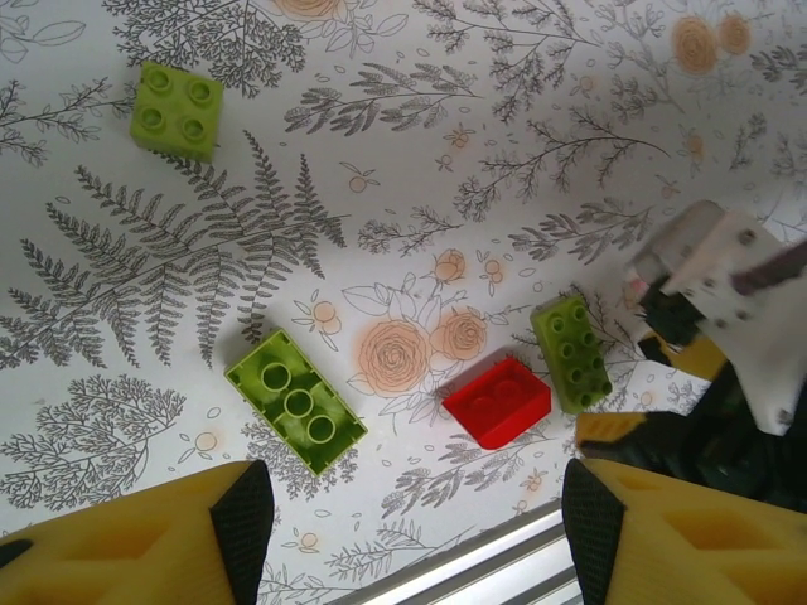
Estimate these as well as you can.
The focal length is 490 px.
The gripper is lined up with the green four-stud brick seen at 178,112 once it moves 9.8 cm left and 5.5 cm up.
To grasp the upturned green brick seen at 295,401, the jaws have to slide left.
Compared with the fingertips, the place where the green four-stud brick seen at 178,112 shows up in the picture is higher.
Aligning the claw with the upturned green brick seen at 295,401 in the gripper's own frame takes 5.4 cm left and 6.7 cm down.
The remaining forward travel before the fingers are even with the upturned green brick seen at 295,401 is 11.4 cm.
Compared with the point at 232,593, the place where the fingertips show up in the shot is higher.
